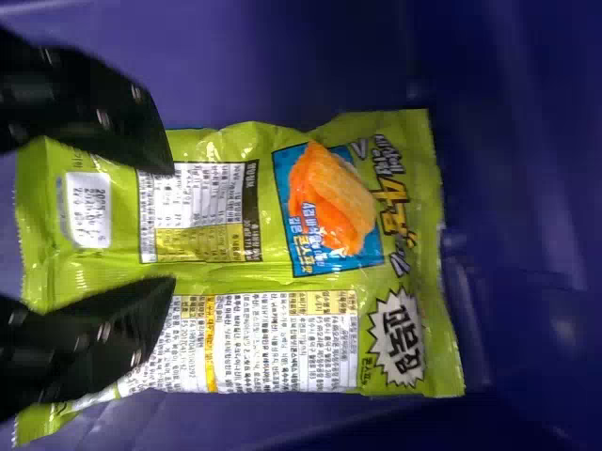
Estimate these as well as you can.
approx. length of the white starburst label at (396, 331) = 50 millimeters
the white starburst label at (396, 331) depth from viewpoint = 195 millimeters
